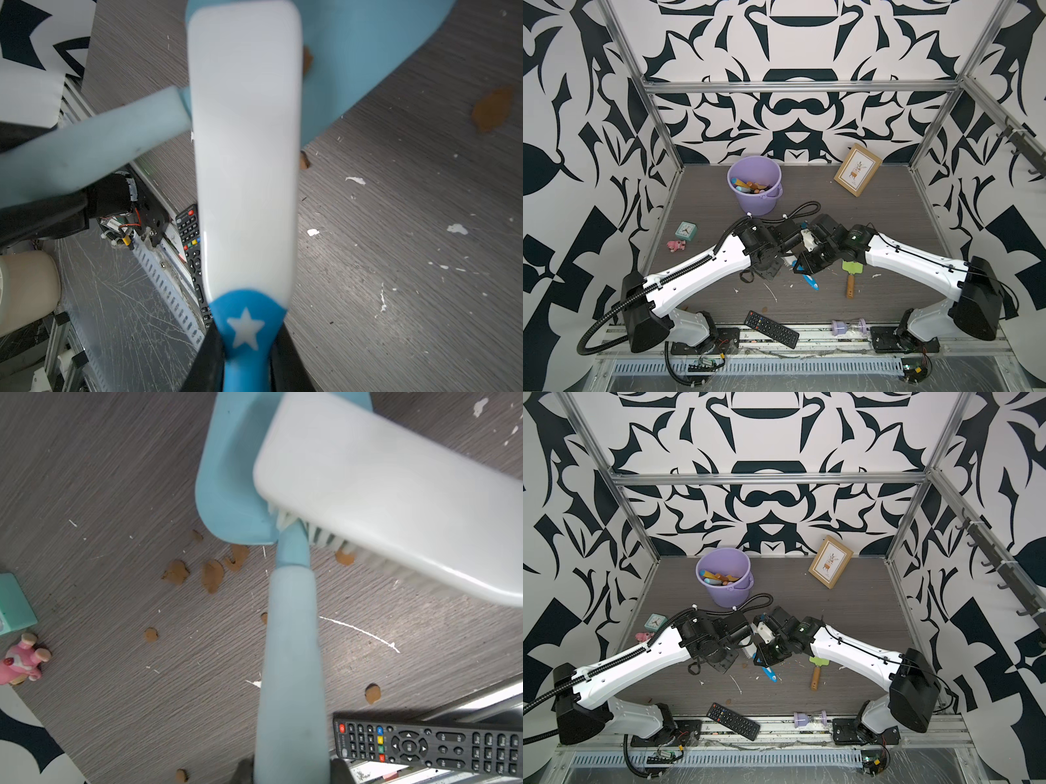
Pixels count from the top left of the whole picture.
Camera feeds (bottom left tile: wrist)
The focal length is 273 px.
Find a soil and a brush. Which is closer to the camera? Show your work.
Soil: at (212, 574), depth ≈ 25.5 cm
Brush: at (389, 498), depth ≈ 8.2 cm
Compare the depths: 8.2 < 25.5
Answer: brush
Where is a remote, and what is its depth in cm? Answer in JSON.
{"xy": [443, 747], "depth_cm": 23.8}
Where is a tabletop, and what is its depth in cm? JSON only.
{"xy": [100, 493], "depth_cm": 26.0}
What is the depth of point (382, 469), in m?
0.08
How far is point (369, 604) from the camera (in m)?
0.24
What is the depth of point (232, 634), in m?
0.27
